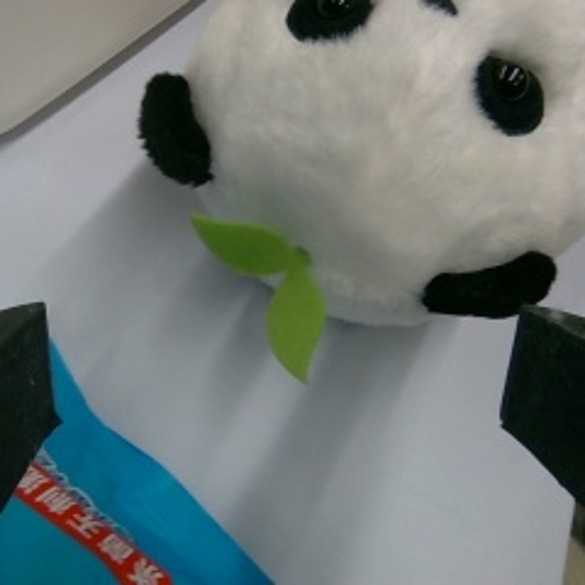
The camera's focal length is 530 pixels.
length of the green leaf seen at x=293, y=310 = 1.1 in
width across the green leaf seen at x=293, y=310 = 0.6 in
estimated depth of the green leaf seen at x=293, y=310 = 6.0 in
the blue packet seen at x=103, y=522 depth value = 4.7 in
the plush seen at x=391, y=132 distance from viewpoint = 5.1 in
